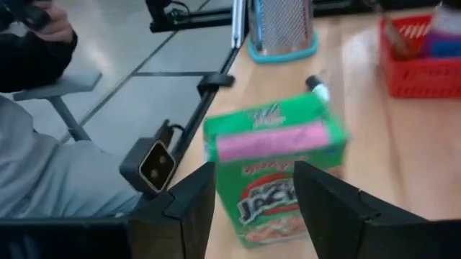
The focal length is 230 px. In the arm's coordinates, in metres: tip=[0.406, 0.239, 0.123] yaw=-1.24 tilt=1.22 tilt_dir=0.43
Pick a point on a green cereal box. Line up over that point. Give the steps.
Green cereal box: pixel (282, 132)
Going straight down, the gripper lands: below the image
Offset right in the image ≈ 0.016 m
Offset up in the image ≈ 0.019 m
Image right, in the arm's axes = (cos(yaw), sin(yaw)) = (cos(-1.24), sin(-1.24)) = (0.325, -0.946)
Image up, in the arm's axes = (-sin(yaw), cos(yaw)) = (0.946, 0.325)
Move = offset right × image right + offset up × image up = 0.016 × (0.325, -0.946) + 0.019 × (0.946, 0.325) = (0.023, -0.009) m
Target = tip + move = (0.406, 0.239) + (0.023, -0.009) = (0.429, 0.230) m
Distance to move = √(0.023² + (-0.009)²) = 0.025 m
Lined up to begin with (within 0.02 m)? 0.025 ≥ 0.02, so no
